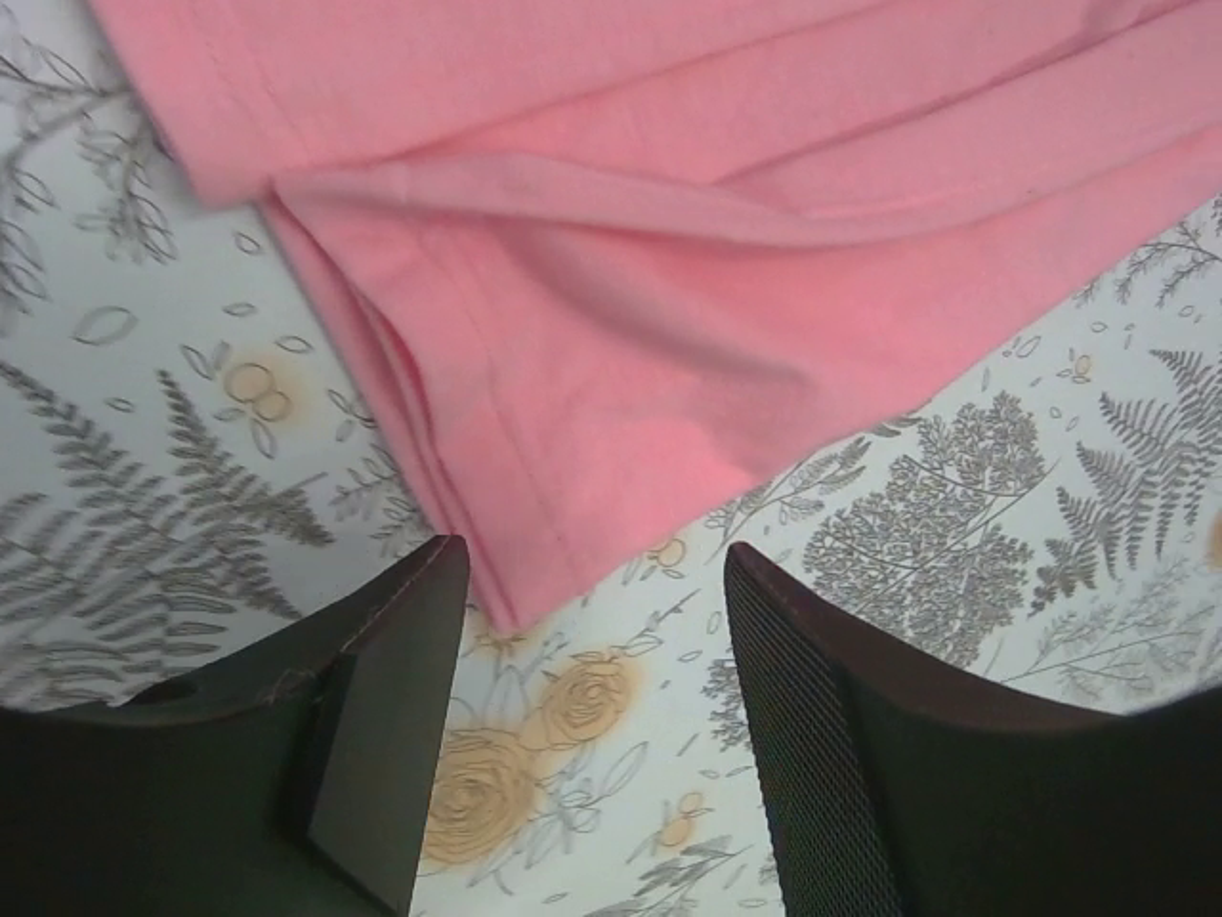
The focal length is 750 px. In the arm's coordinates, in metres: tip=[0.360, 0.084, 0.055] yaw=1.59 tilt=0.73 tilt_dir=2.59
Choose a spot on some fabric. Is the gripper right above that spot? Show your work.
Fabric: pixel (634, 249)
Spot straight below the gripper: (521, 497)
Gap right in the picture ≈ 0.029 m
Gap up in the picture ≈ 0.058 m
Picture right, in the arm's axes = (cos(yaw), sin(yaw)) = (cos(1.59), sin(1.59)) = (-0.019, 1.000)
Picture up, in the arm's axes = (-sin(yaw), cos(yaw)) = (-1.000, -0.019)
Move = gap right * picture right + gap up * picture up = 0.029 * (-0.019, 1.000) + 0.058 * (-1.000, -0.019) = (-0.059, 0.028) m
Goal = tip + move = (0.360, 0.084) + (-0.059, 0.028) = (0.301, 0.112) m
Length of the move = sqrt((-0.059)^2 + 0.028^2) = 0.065 m
Lined up (within 0.02 m)? 0.065 >= 0.02, so no
